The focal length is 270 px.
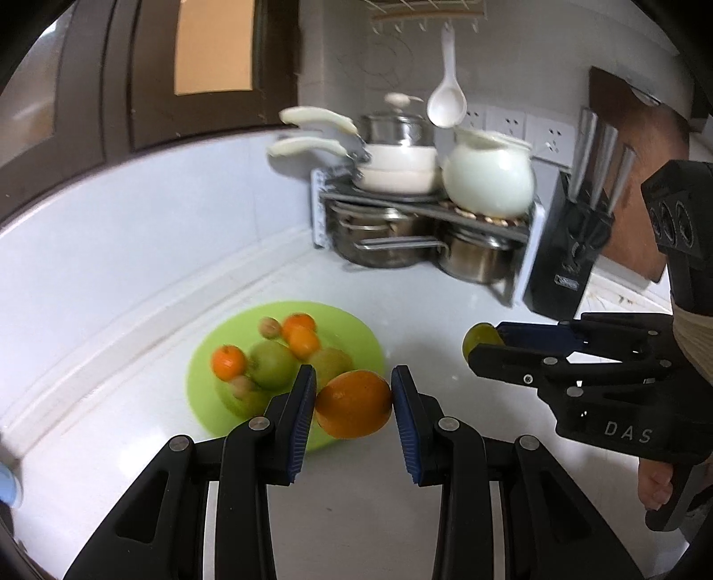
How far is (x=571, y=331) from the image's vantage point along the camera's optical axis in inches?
4.72

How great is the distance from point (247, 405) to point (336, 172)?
450mm

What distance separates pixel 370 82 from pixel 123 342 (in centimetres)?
62.7

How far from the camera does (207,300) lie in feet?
1.26

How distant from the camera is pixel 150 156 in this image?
0.798 ft

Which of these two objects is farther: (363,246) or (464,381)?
(363,246)

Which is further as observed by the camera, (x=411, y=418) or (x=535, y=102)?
(x=535, y=102)

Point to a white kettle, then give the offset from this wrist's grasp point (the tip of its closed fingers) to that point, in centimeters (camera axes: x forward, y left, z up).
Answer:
(488, 179), offset (18.9, -18.7, 20.6)

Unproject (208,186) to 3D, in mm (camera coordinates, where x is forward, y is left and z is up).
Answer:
(333, 211, 169)

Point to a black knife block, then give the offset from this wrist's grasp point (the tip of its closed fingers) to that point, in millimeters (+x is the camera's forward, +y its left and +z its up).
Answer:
(566, 263), offset (196, -328, 95)

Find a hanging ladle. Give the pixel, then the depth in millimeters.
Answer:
(447, 105), 366 millimeters

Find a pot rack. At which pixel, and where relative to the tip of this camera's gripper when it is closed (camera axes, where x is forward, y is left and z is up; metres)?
[517,228], offset (0.218, -0.247, 0.147)

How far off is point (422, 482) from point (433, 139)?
1.663ft

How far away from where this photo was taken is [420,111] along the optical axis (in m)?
0.40

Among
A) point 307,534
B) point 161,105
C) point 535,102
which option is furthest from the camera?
point 535,102

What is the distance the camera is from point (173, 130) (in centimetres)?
29.1

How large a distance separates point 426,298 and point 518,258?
0.18 metres

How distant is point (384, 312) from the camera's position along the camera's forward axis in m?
0.39

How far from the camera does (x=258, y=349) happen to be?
0.26 m

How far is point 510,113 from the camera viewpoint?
38.4 cm

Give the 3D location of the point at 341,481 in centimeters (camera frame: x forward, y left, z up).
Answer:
(19.6, 1.1, -15.0)
